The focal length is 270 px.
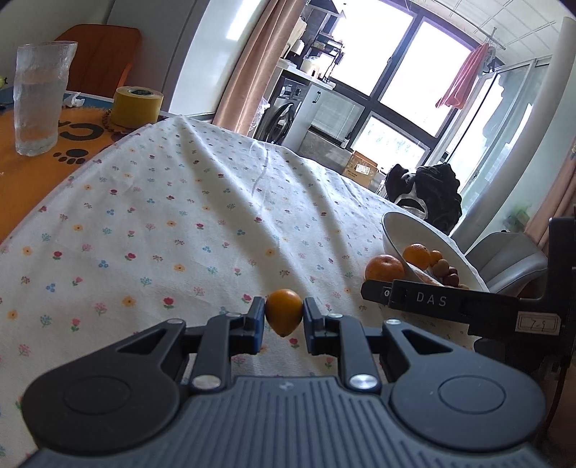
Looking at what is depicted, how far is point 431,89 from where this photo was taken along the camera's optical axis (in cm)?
209.9

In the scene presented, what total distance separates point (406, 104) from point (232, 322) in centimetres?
293.3

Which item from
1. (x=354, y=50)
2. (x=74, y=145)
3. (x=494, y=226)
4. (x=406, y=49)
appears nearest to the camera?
(x=74, y=145)

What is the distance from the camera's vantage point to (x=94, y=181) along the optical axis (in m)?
0.195

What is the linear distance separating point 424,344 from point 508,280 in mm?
1079

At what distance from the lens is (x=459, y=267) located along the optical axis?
368mm

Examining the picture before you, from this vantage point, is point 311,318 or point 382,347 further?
point 311,318

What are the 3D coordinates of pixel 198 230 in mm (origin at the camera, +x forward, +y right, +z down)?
(219, -73, -8)

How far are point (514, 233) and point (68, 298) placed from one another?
1545 mm

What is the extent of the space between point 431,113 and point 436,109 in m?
0.084

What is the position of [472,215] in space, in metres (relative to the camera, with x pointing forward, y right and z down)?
(1.162, 0.998, -0.130)

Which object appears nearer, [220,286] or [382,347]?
[382,347]

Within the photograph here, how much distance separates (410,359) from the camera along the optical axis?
6.4 cm

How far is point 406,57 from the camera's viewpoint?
204.8 cm

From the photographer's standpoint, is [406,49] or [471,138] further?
[406,49]

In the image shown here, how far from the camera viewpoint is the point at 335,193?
1.444ft

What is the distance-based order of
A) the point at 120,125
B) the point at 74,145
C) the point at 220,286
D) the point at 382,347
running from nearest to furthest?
the point at 382,347 → the point at 220,286 → the point at 74,145 → the point at 120,125

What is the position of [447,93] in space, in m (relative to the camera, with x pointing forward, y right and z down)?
(1.663, 1.347, -1.216)

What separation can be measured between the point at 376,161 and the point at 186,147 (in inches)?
108.68

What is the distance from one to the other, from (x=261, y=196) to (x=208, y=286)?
0.163 m

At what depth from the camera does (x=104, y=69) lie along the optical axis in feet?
1.970

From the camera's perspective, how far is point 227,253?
0.705ft

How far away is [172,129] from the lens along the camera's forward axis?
13.78 inches
